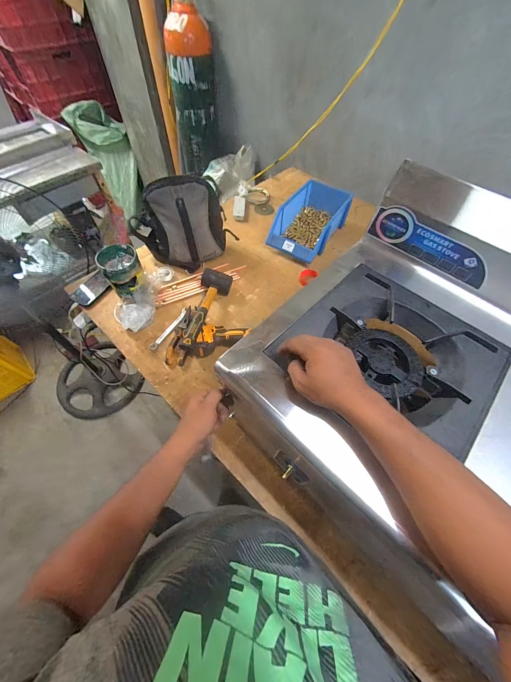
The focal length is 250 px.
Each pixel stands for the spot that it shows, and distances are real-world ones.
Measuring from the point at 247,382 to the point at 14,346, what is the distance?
174.1 cm

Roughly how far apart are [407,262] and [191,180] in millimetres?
620

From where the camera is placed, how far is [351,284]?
1.635 ft

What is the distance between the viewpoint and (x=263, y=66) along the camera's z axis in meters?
1.086

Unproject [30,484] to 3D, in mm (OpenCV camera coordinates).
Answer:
(-1118, 711, 1261)

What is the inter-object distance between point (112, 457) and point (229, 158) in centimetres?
179.8

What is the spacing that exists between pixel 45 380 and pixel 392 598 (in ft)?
5.990

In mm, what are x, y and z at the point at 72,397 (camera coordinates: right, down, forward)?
(-1019, 317, 1418)

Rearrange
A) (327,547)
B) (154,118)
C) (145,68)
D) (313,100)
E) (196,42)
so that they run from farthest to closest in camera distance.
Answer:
(154,118) > (145,68) > (196,42) > (313,100) > (327,547)

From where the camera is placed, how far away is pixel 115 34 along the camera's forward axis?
1361 millimetres

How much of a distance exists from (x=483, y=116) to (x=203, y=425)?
1.224m

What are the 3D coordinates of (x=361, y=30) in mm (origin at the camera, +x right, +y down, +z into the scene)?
(325, -953, 781)

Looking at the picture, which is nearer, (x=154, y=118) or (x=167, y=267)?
(x=167, y=267)

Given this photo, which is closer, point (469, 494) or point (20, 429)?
point (469, 494)

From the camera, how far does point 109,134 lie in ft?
6.254

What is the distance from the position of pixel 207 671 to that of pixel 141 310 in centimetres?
70.7

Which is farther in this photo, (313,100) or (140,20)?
(140,20)

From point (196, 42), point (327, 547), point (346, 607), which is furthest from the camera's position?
point (196, 42)

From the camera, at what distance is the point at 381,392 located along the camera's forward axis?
412mm

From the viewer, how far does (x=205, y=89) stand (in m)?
1.259

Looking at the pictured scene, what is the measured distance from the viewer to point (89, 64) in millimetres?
1707

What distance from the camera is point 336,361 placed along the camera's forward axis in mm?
315

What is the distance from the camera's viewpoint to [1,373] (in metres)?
1.360
